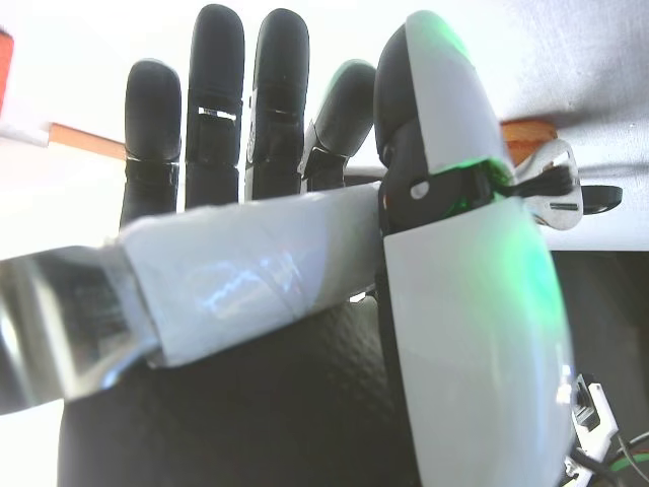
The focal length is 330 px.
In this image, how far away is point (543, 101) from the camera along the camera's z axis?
14.9 cm

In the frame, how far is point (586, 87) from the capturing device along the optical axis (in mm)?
135

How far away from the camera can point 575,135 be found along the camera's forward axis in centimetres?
17.3

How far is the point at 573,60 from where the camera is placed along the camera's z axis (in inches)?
4.78

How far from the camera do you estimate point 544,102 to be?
15.0 cm

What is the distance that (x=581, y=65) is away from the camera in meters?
0.123

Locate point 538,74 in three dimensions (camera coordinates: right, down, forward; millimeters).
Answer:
(91, -80, 132)

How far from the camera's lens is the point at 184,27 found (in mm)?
127

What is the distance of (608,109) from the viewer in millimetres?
147

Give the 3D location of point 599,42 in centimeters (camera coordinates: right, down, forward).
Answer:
(10.2, -8.1, 11.1)

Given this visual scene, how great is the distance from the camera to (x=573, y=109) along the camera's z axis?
5.96 inches
